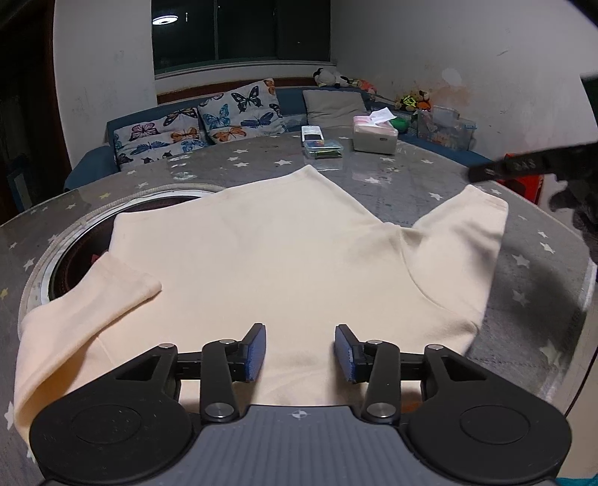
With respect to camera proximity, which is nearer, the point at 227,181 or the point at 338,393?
the point at 338,393

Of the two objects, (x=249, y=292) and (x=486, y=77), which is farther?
(x=486, y=77)

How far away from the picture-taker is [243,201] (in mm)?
328

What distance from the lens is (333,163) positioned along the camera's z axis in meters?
0.449

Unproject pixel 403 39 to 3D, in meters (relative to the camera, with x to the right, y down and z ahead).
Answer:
(0.941, -2.063, 1.819)

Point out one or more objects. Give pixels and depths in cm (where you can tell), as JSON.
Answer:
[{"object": "cream sweater", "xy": [284, 254], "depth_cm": 24.4}, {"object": "tissue box", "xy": [375, 137], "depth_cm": 49.0}, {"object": "round grey star-patterned table", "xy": [419, 180], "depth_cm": 40.2}, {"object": "clear box", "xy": [323, 148]}]

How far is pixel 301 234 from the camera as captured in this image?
267 mm

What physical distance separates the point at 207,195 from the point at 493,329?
36.5 cm

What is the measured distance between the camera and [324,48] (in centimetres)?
258.8

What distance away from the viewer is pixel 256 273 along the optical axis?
0.225m

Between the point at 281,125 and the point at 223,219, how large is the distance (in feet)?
6.317

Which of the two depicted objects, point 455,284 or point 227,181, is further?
point 227,181

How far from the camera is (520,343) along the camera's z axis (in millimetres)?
160

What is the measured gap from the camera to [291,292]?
0.207 meters

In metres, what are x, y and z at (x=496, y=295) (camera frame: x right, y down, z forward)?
(0.174, 0.029, 0.203)

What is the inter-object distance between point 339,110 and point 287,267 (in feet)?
7.581

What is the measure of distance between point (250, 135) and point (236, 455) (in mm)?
2040

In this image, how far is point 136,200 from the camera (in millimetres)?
364
